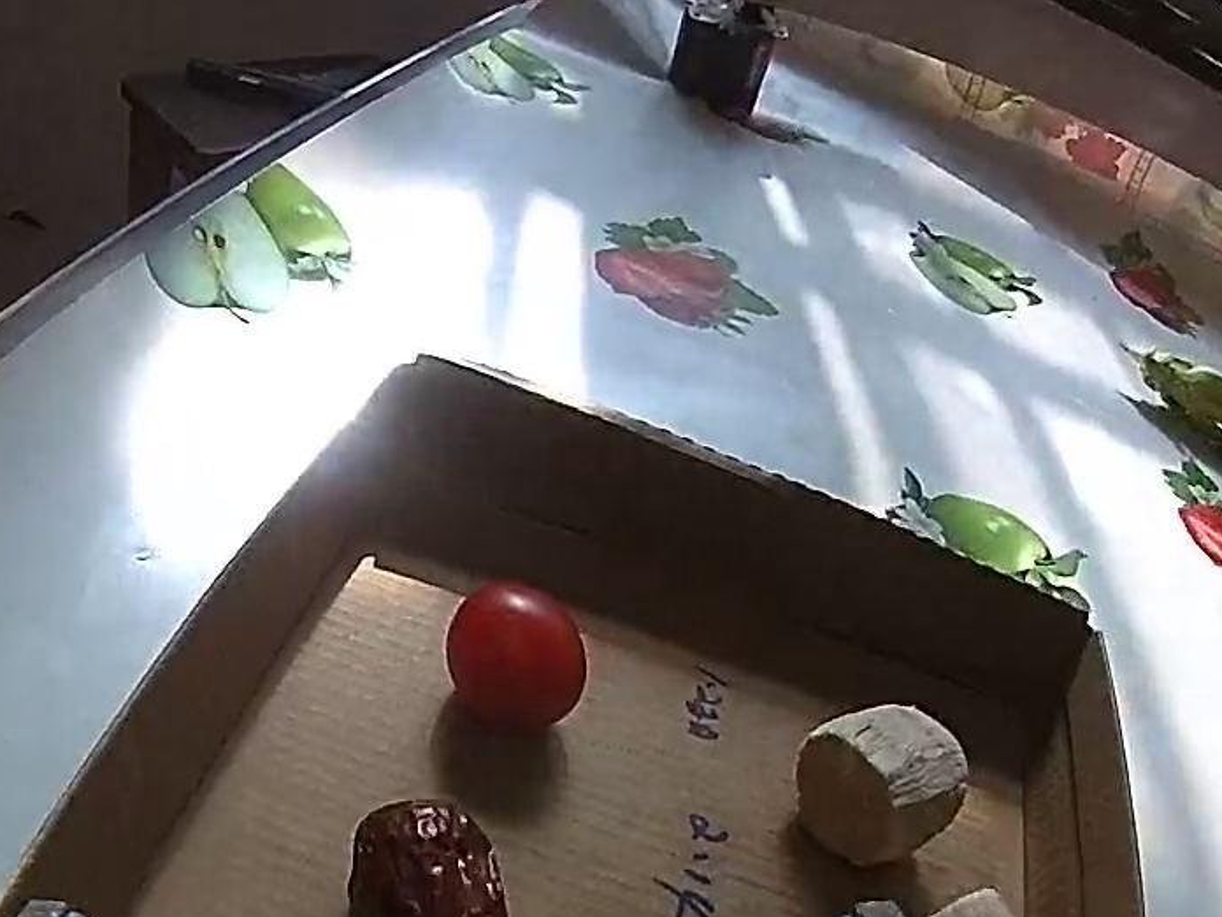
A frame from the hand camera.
For my lab report, what is the width of the red cherry tomato near x=511, y=636?
(a) 0.6 inches
(b) 0.3 inches
(c) 1.2 inches
(c) 1.2 inches
what's the real distance the red cherry tomato near x=511, y=636 to the wrinkled red date near x=424, y=866
(a) 10.3 inches
(b) 4.9 inches
(c) 2.3 inches
(c) 2.3 inches
